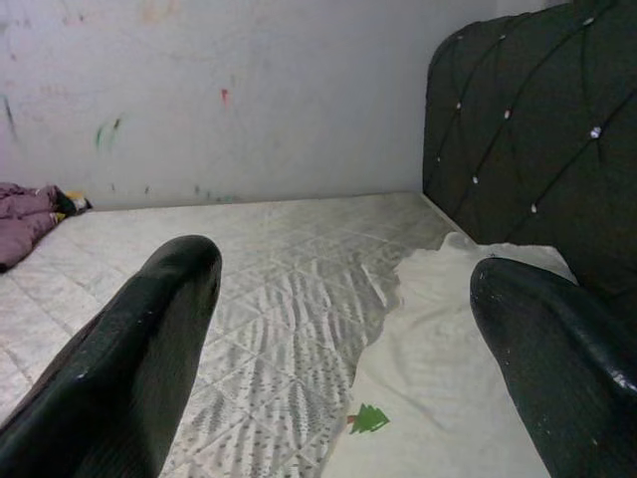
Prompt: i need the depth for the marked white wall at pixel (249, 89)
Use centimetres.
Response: 135.1 cm

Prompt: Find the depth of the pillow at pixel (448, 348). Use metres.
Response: 0.503 m

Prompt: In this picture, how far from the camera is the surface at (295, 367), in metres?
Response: 0.692 m

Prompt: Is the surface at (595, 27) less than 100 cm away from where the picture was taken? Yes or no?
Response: Yes

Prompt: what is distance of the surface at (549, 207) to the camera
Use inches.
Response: 30.4 in

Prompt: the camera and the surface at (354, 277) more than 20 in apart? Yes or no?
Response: Yes

